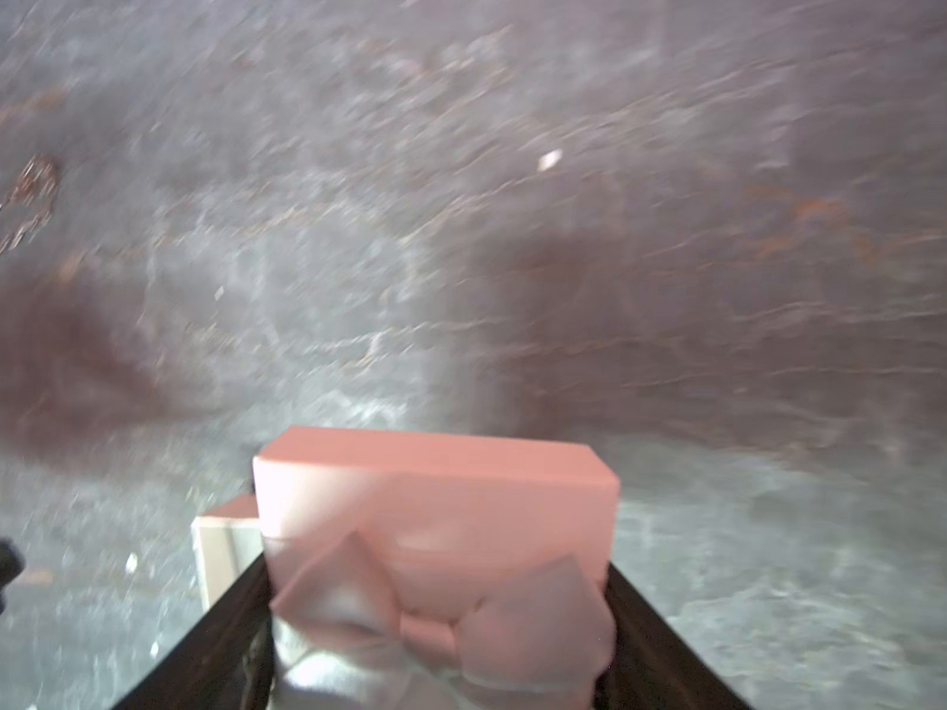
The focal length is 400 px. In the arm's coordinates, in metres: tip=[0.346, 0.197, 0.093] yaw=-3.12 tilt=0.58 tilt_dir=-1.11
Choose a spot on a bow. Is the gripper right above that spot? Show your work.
Bow: at (534, 639)
Spot straight below the gripper: (425, 574)
Error right in the image ~ 0.025 m
Error up in the image ~ 0.002 m
Image right, in the arm's axes = (cos(yaw), sin(yaw)) = (cos(-3.12), sin(-3.12)) = (-1.000, -0.022)
Image up, in the arm's axes = (-sin(yaw), cos(yaw)) = (0.022, -1.000)
Move = error right * image right + error up * image up = 0.025 * (-1.000, -0.022) + 0.002 * (0.022, -1.000) = (-0.025, -0.003) m
New position = tip + move = (0.346, 0.197) + (-0.025, -0.003) = (0.321, 0.194) m
Length of the move = sqrt((-0.025)**2 + (-0.003)**2) = 0.025 m
Lined up (within 0.02 m)? 0.025 >= 0.02, so no
